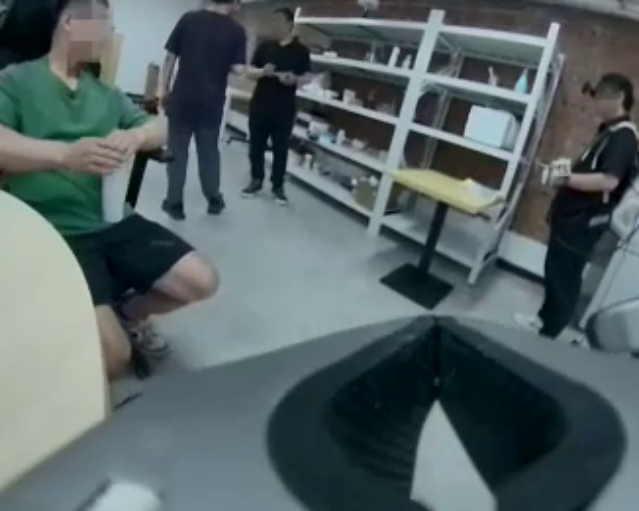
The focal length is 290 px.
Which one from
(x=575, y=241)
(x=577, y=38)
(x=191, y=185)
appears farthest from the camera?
(x=191, y=185)

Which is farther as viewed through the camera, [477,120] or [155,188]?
[155,188]

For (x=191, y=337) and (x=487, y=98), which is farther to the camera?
(x=487, y=98)

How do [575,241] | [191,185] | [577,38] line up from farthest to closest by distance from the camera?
[191,185], [577,38], [575,241]

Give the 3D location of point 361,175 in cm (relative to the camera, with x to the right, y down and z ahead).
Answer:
(41.7, -83.8, 301.9)

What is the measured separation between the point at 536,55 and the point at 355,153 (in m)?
1.700

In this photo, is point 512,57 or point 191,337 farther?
point 512,57

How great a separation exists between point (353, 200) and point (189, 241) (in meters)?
1.338

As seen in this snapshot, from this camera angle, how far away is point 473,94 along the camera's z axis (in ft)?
5.895

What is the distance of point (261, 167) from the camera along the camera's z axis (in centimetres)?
259.8

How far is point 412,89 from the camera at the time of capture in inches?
71.88

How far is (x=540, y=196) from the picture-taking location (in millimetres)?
1856

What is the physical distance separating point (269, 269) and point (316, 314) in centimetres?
42.7

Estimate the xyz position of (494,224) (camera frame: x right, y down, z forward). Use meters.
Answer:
(1.149, -0.169, 1.715)

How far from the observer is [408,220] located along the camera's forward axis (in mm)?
2381

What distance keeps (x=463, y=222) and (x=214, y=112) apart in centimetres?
214.8

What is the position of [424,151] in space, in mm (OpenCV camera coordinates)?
(916, -930, 2417)

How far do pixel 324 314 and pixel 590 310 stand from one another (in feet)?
5.288

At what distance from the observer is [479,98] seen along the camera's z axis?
1841mm

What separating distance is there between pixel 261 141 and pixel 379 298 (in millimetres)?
1652

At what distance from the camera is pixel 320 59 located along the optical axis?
2.472 meters

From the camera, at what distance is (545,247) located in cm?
190.5

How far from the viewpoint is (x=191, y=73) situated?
5.358 feet
